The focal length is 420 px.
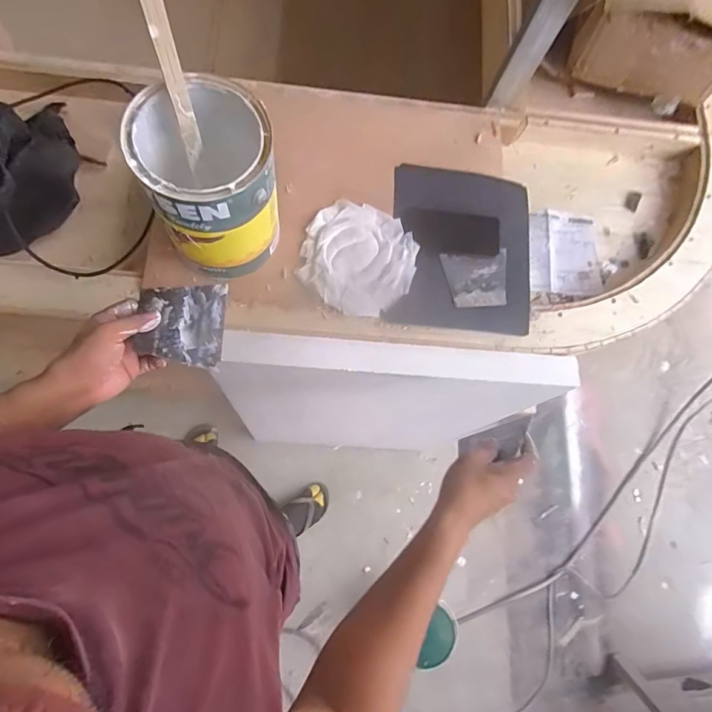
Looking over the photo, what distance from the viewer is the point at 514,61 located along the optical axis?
724mm

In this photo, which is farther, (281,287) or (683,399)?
(683,399)

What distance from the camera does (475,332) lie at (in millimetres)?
687

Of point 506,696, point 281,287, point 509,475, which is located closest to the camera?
point 509,475

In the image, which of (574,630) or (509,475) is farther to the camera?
(574,630)

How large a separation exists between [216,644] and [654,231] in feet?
3.167

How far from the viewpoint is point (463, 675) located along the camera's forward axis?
1467mm

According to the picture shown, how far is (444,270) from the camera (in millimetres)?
703

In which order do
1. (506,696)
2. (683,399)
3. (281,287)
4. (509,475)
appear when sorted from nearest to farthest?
(509,475) < (281,287) < (506,696) < (683,399)

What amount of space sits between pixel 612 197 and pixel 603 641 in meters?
1.476

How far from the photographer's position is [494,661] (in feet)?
4.798

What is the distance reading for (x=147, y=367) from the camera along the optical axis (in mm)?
510

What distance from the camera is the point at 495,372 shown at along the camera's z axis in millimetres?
674

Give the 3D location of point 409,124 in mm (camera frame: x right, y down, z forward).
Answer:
(91, -405, 769)

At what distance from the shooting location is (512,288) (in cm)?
70.0

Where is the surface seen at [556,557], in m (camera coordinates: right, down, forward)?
(0.711, 0.718, 1.511)

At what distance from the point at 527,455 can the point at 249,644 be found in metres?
0.375

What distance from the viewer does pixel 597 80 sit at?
837mm

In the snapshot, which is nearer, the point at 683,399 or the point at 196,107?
the point at 196,107

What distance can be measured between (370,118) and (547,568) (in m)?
1.519

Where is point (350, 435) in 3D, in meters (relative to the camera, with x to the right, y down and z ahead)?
(-0.022, 0.284, 1.489)

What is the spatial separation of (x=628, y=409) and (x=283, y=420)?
1.311 meters

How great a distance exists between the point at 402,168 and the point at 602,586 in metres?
1.575
